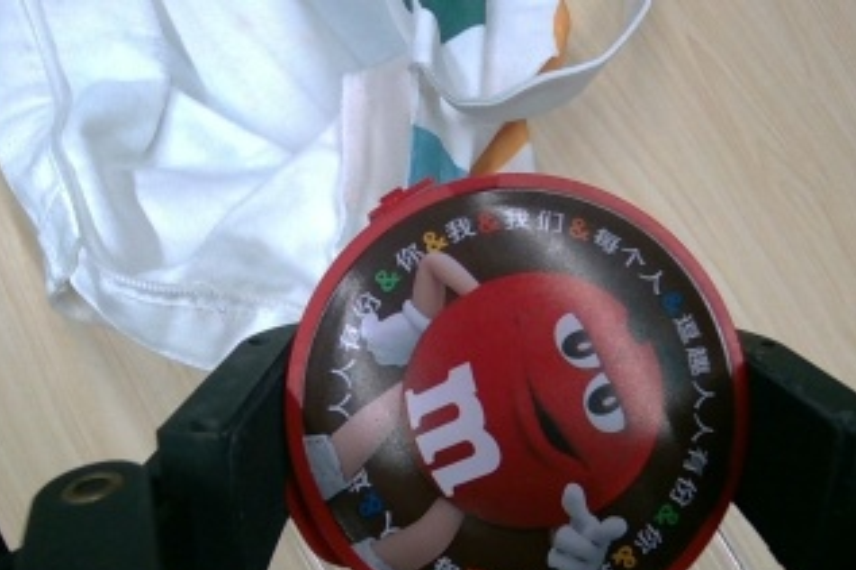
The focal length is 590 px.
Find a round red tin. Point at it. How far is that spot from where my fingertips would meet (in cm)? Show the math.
Where the fingertips would meet: pixel (496, 357), depth ≈ 11.2 cm
Round red tin: pixel (509, 406), depth ≈ 8.0 cm
Ahead = object depth - fingertip depth = 8.0 - 11.2 = -3.2 cm
Right of the fingertips ≈ -0.1 cm
Down from the fingertips ≈ 0.5 cm
Total distance = √(ahead² + right² + down²) = √((-3.2)² + (-0.1)² + 0.5²) = 3.2 cm
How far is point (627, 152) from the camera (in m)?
0.319
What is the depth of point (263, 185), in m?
0.239
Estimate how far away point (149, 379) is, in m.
0.279
